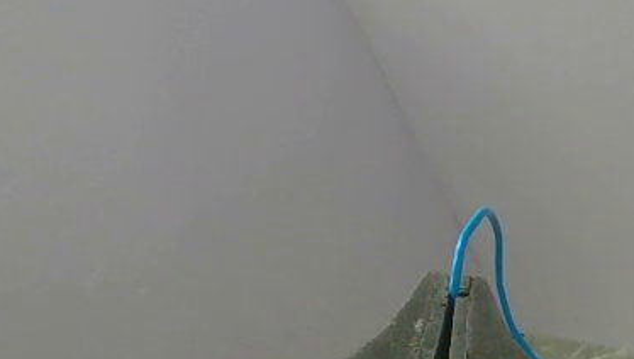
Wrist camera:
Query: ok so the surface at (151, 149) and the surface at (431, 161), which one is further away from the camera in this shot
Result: the surface at (431, 161)
